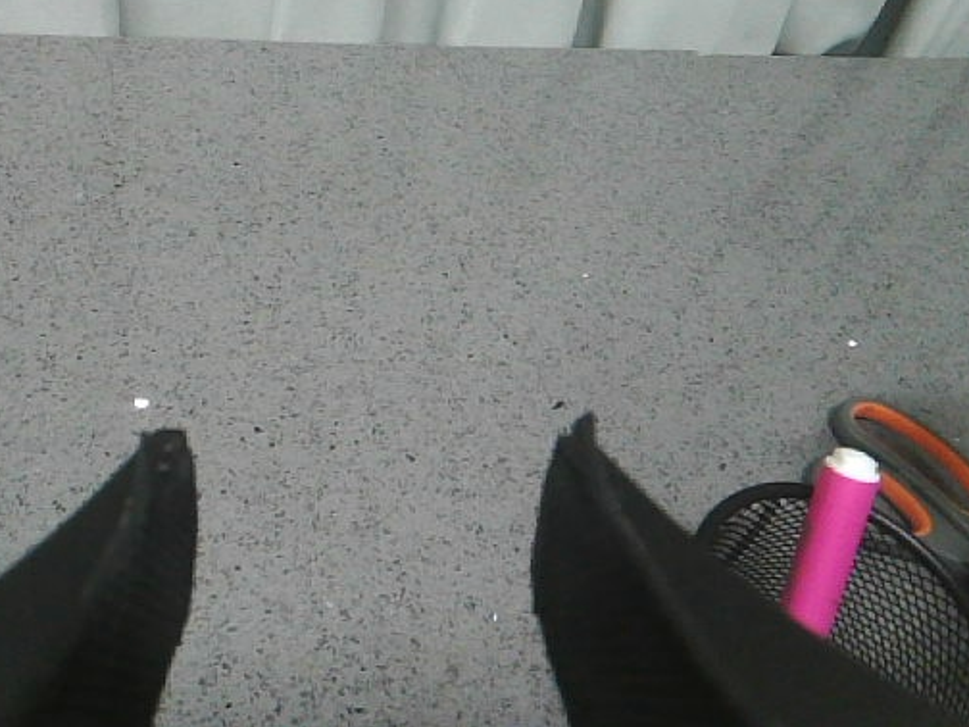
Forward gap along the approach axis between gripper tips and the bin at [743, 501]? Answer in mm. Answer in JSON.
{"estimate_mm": 143}
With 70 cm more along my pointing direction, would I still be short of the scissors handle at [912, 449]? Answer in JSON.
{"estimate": false}
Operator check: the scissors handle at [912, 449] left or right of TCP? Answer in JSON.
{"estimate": "right"}
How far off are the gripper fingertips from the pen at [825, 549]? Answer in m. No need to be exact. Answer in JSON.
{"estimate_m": 0.22}
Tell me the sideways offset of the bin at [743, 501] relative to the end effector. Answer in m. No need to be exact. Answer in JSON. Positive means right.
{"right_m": 0.11}
